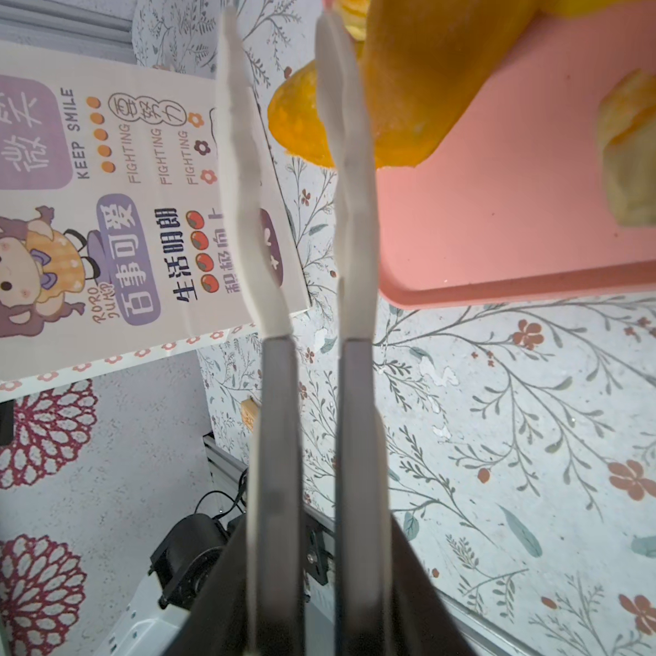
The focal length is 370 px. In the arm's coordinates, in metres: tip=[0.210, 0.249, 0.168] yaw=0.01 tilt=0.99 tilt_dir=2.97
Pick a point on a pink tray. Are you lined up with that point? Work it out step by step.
Pink tray: at (498, 222)
Spot straight below the gripper: (581, 373)
Error right in the image ≈ -0.048 m
Error up in the image ≈ 0.063 m
Image right, in the arm's axes = (cos(yaw), sin(yaw)) = (cos(0.01), sin(0.01)) = (1.000, 0.010)
Image up, in the arm's axes = (-sin(yaw), cos(yaw)) = (-0.010, 1.000)
Move = error right × image right + error up × image up = -0.048 × (1.000, 0.010) + 0.063 × (-0.010, 1.000) = (-0.049, 0.063) m
Target = tip + move = (0.210, 0.249) + (-0.049, 0.063) = (0.161, 0.312) m
Length of the move = √((-0.049)² + 0.063²) = 0.080 m
Lined up (within 0.02 m)? 0.080 ≥ 0.02, so no
